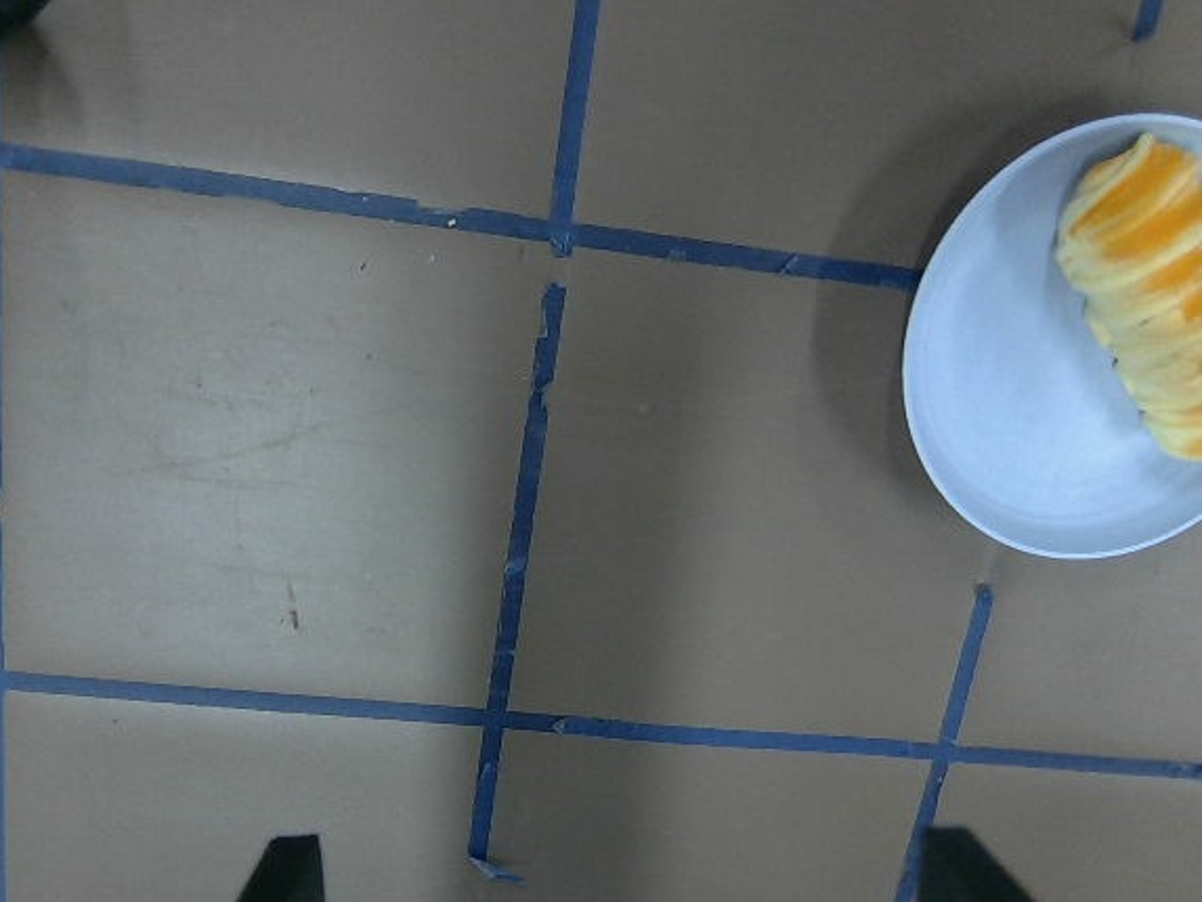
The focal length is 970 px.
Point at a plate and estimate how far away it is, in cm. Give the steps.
Position in the image: (1031, 439)
Edges: (1052, 139), (1052, 556)
Apparent span = 556 - 139 = 417 px
Physical span ≈ 19.1 cm
Depth = focal length * physical span / apparent span = 970 * 19.1 / 417 = 44.4 cm
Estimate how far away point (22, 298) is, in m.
0.416
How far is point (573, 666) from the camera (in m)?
0.487
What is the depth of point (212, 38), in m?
0.394
